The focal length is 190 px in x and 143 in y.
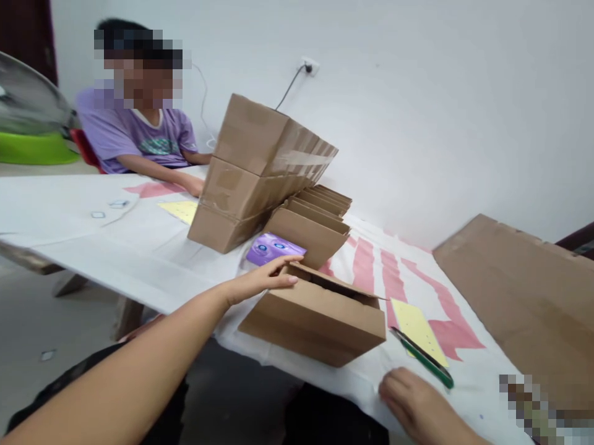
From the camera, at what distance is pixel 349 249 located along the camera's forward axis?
79.7 centimetres

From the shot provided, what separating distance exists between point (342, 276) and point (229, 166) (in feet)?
1.65

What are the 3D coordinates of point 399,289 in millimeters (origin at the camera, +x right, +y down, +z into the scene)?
(375, 321, 655)

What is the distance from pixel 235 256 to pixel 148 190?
17.40 inches

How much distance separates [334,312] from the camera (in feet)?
0.96

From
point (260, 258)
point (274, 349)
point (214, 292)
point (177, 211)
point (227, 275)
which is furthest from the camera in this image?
point (177, 211)

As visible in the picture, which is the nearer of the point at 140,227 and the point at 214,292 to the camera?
the point at 214,292

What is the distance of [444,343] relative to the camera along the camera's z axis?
1.567 ft

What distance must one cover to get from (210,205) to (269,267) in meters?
0.24

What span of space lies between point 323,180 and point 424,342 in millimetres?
1159

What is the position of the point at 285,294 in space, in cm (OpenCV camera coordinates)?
(-1.6, 14.2, 29.3)

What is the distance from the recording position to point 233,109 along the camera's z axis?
1.131ft

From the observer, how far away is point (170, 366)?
0.23 meters

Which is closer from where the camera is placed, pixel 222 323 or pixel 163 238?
pixel 222 323

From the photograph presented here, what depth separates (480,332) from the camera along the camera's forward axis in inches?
22.90

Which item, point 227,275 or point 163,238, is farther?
point 163,238

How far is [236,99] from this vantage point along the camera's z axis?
1.109ft

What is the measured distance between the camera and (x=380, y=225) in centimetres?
131.0

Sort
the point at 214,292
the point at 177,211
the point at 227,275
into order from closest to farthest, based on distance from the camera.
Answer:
1. the point at 214,292
2. the point at 227,275
3. the point at 177,211

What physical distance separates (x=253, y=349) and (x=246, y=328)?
0.04 meters

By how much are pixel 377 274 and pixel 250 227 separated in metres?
0.52

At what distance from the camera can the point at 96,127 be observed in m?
0.75

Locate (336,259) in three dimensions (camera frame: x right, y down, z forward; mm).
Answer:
(146, 177, 686)
